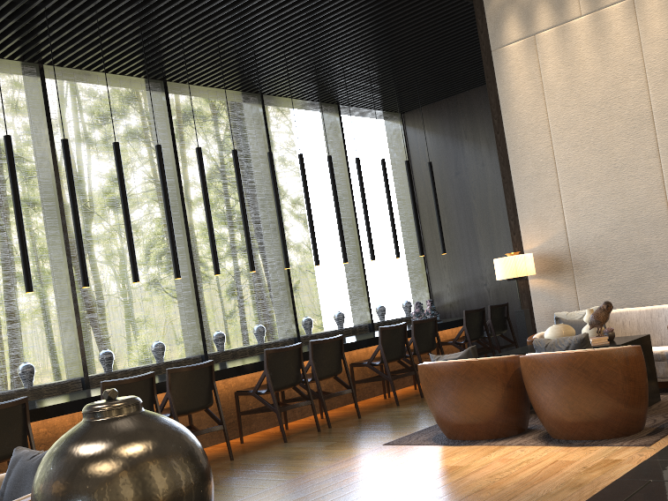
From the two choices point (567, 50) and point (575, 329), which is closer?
point (575, 329)

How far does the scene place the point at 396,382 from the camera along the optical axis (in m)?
9.29

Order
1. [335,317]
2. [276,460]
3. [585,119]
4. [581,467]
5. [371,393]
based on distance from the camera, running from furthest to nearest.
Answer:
[335,317] → [371,393] → [585,119] → [276,460] → [581,467]

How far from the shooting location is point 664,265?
6855mm

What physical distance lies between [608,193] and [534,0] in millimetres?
2003

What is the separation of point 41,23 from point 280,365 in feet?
12.2

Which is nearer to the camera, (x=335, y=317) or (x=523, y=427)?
(x=523, y=427)

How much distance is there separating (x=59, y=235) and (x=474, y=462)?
489 cm

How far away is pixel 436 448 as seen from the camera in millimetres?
5457

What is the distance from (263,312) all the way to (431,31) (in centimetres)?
383

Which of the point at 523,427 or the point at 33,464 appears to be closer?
the point at 33,464

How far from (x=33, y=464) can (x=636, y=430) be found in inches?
142

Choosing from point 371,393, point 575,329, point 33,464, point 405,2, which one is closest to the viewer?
point 33,464

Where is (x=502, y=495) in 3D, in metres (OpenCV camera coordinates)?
(0.87, 1.27, 3.99)

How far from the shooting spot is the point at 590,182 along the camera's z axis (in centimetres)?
727

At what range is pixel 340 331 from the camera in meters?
10.6

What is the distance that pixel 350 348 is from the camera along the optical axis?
27.2 ft

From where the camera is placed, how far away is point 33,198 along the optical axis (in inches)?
848

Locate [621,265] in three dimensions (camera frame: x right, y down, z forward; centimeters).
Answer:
(262, 13, 710)

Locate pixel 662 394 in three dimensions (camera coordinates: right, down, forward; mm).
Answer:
(2624, 1153, 6184)

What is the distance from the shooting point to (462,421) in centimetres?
546

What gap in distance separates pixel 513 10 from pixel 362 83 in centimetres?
296

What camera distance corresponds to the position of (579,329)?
676cm
